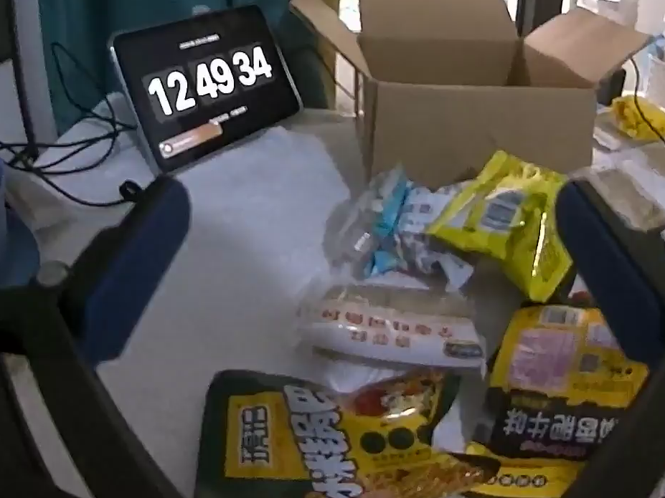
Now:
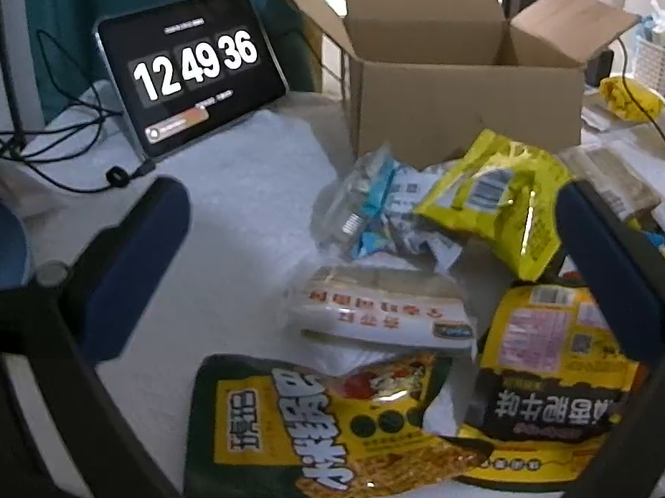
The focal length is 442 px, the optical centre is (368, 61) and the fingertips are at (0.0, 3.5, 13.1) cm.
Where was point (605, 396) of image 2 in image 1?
[610, 415]
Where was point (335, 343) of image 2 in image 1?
[346, 361]
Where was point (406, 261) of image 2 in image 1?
[417, 281]
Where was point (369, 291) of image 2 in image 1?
[381, 310]
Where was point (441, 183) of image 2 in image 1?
[454, 203]
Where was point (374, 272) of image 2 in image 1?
[385, 291]
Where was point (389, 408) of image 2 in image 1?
[399, 425]
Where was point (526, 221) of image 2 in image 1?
[538, 243]
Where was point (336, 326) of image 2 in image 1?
[348, 344]
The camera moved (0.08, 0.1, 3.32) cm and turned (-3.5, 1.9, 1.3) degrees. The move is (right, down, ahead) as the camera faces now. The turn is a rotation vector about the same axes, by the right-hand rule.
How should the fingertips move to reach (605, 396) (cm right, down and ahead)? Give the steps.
Match in image 1: (610, 415)
Lens distortion: too large to triangulate
Estimated depth ≈ 17.3 cm
Right of the camera ≈ 13.8 cm
Down from the camera ≈ 19.6 cm
Offset = (right, down, depth) - fingertips = (13.8, 19.6, 17.3) - (0.0, 3.5, 13.1) = (13.8, 16.1, 4.2) cm
If I closed now, would that point be between the fingertips? no
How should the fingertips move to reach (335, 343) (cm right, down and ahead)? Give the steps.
Match in image 1: (346, 361)
Lens distortion: too large to triangulate
Estimated depth ≈ 25.6 cm
Right of the camera ≈ -2.3 cm
Down from the camera ≈ 19.3 cm
Offset = (right, down, depth) - fingertips = (-2.3, 19.3, 25.6) - (0.0, 3.5, 13.1) = (-2.3, 15.8, 12.5) cm
If I closed now, would that point be between the fingertips? no
